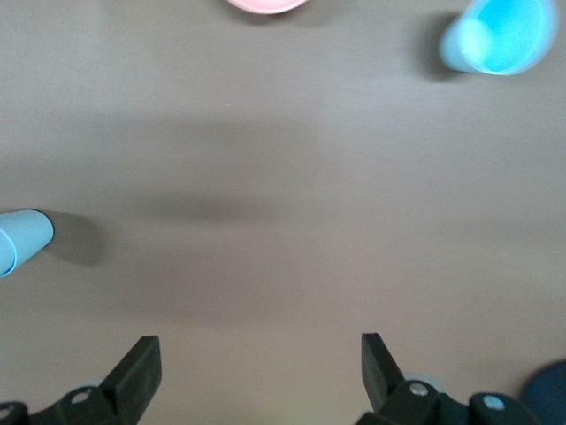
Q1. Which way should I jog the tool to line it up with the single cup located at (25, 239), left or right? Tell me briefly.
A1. Left, as far as I can tell.

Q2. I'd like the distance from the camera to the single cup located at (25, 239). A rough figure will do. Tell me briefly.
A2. Estimated at 44 cm.

